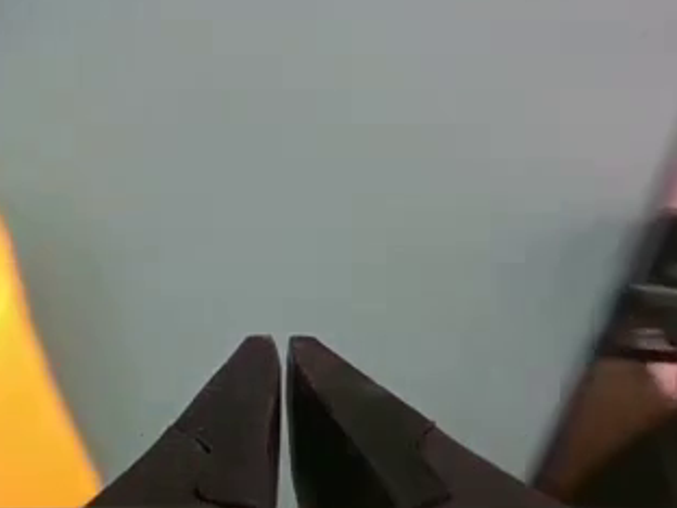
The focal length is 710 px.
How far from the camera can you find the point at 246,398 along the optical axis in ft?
0.265

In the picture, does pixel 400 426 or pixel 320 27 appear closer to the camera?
pixel 400 426

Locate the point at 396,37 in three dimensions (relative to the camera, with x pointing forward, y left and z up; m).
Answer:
(0.256, -0.019, 0.077)

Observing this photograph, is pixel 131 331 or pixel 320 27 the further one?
pixel 320 27

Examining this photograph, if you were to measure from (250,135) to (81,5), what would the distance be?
0.208 feet

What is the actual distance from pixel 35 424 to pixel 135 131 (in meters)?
0.083

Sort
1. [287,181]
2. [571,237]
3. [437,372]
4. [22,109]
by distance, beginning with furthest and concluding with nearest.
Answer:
[571,237] → [437,372] → [287,181] → [22,109]

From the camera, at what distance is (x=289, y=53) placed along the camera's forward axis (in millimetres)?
225

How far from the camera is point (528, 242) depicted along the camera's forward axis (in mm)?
315

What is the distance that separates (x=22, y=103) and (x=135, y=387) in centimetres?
8.4

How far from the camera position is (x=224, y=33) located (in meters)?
0.208

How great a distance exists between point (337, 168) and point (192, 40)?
0.219ft

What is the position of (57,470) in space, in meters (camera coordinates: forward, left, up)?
(0.176, 0.074, -0.057)

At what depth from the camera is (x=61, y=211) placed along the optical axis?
0.177 m

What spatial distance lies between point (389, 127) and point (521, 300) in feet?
0.342

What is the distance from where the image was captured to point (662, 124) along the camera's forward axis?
0.384 m

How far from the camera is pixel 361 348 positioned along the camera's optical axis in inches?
9.94

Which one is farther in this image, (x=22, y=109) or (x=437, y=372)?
(x=437, y=372)

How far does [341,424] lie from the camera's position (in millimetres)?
76

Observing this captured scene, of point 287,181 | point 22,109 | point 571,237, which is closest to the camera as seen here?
point 22,109

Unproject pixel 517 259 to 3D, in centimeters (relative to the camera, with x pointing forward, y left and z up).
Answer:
(31.0, -7.3, -0.2)

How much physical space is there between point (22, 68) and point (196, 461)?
14.0 centimetres

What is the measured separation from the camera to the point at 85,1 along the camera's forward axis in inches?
7.02
